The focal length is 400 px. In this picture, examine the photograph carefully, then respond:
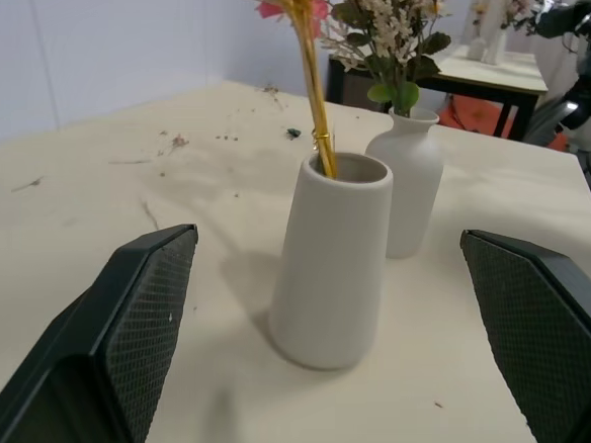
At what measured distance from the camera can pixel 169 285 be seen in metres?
0.084

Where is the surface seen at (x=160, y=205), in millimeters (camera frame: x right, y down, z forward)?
(-154, -18, 457)

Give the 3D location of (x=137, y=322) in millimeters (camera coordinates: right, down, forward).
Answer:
(-27, 17, 69)

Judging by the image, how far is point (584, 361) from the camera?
6.1 centimetres

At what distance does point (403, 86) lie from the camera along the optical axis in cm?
35.1

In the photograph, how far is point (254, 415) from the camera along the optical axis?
244 millimetres

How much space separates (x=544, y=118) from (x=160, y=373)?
3.723 ft

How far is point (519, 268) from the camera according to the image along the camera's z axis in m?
0.078

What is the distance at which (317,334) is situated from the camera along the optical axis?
0.252 m

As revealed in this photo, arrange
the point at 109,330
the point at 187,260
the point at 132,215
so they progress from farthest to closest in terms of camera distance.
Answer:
the point at 132,215
the point at 187,260
the point at 109,330

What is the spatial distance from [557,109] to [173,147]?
3.031ft

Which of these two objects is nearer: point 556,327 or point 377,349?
point 556,327

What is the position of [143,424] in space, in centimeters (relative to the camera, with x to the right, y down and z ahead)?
(-2.7, 3.6, 7.2)

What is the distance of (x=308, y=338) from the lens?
0.842 ft

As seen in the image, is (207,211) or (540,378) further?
(207,211)

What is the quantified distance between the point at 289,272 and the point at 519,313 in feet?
0.597

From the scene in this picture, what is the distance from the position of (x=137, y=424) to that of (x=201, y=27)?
3.028ft

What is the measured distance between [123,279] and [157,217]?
1.251ft

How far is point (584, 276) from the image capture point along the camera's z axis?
0.230 ft

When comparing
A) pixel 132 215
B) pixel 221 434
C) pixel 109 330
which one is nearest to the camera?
pixel 109 330

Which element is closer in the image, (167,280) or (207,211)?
(167,280)

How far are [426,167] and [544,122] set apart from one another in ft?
2.671

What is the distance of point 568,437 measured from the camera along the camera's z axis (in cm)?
6.5
